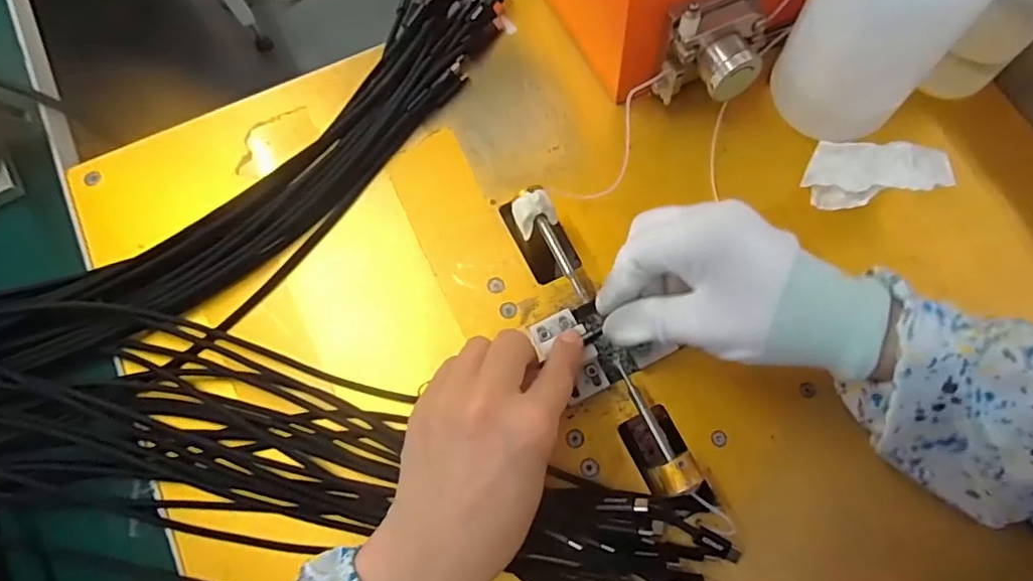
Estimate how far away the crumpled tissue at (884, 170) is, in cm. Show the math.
Edge pixels: (801, 177), (954, 175)
True size ~ 9.6 cm
Apparent size = sqrt((954 - 801)**2 + (177 - 175)**2) = 153 px
Focal length ~ 560 px
Distance = focal length * true size / apparent size = 560 * 9.6 / 153 = 35.1 cm
